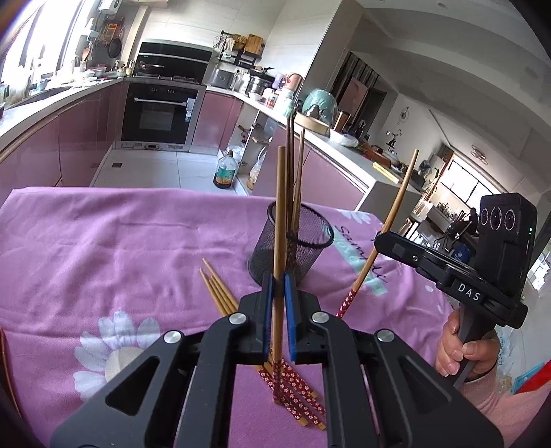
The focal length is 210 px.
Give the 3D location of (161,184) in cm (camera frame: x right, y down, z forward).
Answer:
(-93.4, -30.8, 150.9)

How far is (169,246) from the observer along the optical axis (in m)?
0.256

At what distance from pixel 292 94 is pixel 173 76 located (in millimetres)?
1298

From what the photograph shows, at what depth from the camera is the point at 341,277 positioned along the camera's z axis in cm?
34.2

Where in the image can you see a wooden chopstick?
[280, 206]

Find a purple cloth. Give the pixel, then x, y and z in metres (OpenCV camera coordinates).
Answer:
[104,248], at (-0.219, 0.033, 0.200)

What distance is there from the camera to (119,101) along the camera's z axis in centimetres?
133.2

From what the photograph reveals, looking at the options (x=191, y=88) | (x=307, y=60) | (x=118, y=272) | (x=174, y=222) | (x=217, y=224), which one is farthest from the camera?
(x=191, y=88)

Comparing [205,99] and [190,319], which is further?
[205,99]

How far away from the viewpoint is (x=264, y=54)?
2.029m

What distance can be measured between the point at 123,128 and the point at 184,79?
0.801 metres

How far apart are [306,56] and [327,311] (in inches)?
77.85

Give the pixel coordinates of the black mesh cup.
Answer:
(312, 242)

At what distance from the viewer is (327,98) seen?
1.452 m

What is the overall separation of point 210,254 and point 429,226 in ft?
16.062

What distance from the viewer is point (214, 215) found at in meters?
0.339

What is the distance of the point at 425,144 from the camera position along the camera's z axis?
15.048ft

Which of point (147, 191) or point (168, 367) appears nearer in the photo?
point (168, 367)

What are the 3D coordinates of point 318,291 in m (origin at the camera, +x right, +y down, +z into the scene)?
(0.061, 0.101, 0.298)

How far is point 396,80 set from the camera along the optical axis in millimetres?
2920

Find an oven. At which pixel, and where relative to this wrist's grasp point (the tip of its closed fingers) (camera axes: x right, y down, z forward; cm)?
(162,113), offset (-114.7, -112.5, 155.6)
